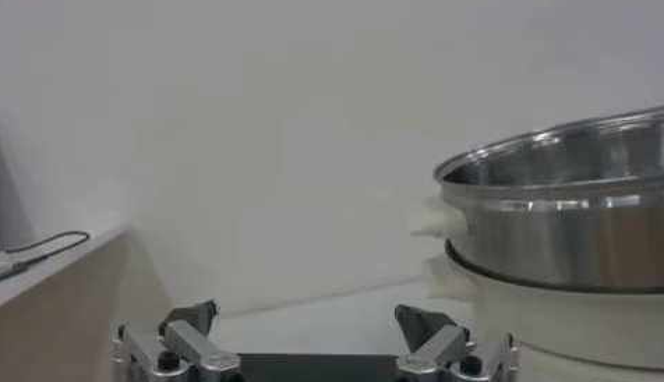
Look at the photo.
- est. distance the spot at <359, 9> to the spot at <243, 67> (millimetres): 201
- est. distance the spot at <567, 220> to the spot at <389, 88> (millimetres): 448
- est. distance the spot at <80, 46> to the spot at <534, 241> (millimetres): 751
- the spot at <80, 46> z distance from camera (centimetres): 74
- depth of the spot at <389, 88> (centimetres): 72
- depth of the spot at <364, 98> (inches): 29
